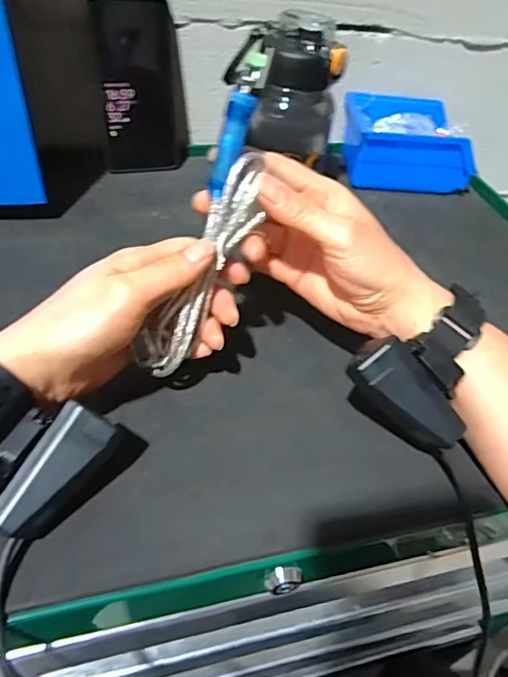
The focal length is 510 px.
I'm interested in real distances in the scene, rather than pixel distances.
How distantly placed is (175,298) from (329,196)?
0.117 metres

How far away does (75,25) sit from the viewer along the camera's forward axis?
46.2cm

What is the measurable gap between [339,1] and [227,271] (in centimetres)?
38.5

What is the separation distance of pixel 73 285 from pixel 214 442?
13.7 centimetres

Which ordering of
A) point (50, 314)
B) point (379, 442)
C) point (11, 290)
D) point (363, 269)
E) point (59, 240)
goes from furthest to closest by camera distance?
point (59, 240)
point (11, 290)
point (379, 442)
point (363, 269)
point (50, 314)

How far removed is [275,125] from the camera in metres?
0.481

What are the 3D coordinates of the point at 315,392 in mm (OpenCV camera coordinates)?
(44, 39, 366)

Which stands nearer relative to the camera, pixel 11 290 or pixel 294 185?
pixel 294 185

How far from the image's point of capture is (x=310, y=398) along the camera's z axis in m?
0.364

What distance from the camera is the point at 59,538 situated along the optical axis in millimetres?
277

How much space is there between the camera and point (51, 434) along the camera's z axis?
259mm

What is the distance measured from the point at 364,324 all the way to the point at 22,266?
0.290 meters

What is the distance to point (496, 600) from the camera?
551 millimetres

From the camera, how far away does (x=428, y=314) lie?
308mm

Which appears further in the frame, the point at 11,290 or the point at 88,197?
the point at 88,197

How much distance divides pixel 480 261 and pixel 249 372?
0.275 meters

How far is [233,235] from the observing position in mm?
306

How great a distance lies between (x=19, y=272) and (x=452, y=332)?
0.343 m

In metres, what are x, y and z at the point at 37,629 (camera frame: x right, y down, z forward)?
(-0.109, 0.146, 0.262)

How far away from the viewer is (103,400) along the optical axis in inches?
12.78

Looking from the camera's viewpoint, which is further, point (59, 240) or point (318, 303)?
point (59, 240)

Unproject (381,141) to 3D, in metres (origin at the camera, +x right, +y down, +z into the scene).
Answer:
(0.135, -0.209, 0.534)

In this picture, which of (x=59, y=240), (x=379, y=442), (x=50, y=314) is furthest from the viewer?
(x=59, y=240)
